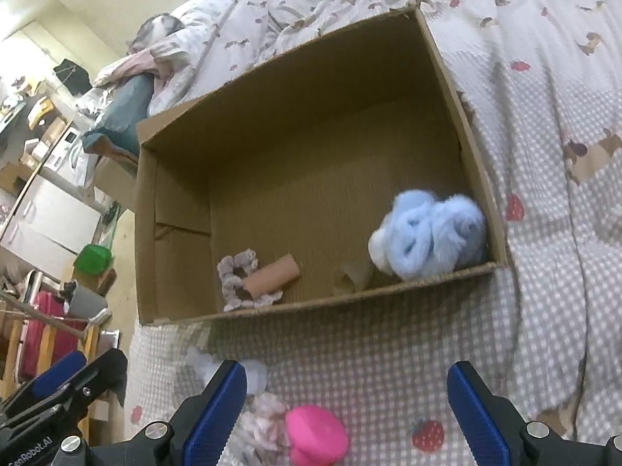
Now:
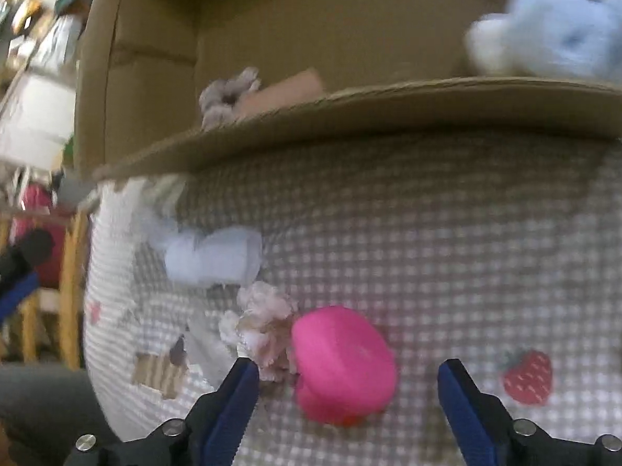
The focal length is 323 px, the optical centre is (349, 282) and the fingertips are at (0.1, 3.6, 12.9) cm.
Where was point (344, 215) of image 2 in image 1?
[313, 353]
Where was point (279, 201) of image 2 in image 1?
[275, 344]
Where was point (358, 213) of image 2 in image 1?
[320, 352]
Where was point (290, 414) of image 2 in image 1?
out of view
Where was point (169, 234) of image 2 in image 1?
[206, 363]
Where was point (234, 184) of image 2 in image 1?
[247, 333]
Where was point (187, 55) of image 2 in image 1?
[205, 230]
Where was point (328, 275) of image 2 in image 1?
[306, 388]
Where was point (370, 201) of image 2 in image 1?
[327, 344]
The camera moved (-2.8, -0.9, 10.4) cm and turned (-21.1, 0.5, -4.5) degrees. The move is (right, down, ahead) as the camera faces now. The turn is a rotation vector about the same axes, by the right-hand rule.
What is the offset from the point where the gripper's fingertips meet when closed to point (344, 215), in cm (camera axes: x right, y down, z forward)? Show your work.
Match in image 1: (313, 353)
Lens distortion: small
Corrected for the turn = (313, 353) rotated by (21.1, -0.5, 4.5) degrees = (310, 230)
Shift in x = 310 - 344 = -34 px
Pixels from centre = 310 - 349 = -39 px
Depth = (focal length * move right - pixels from centre * move ahead) / shift = (323 * (-2.8) - (-39) * 10.4) / (-34) = (-904.4 - (-405.6)) / (-34) = -498.8 / (-34) = 14.7 cm
Right of the camera = (x - centre x) * depth / focal length = (344 - 349) * 14.7 / 323 = -0.2 cm
Down from the camera = (y - centre y) * depth / focal length = (215 - 282) * 14.7 / 323 = -3.0 cm
Offset = (right, down, depth) - fingertips = (-0.2, -3.0, 14.7) - (0.1, 3.6, 12.9) = (-0.3, -6.6, 1.8) cm
Would closing now pinch that exact spot? no
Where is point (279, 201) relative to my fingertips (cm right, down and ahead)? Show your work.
Match in image 1: (275, 344)
Lens distortion: too large to triangulate
Depth ≈ 15.5 cm
Right of the camera ≈ -3.5 cm
Down from the camera ≈ -4.0 cm
Offset = (right, down, depth) - fingertips = (-3.5, -4.0, 15.5) - (0.1, 3.6, 12.9) = (-3.6, -7.6, 2.6) cm
Would closing now pinch that exact spot? no
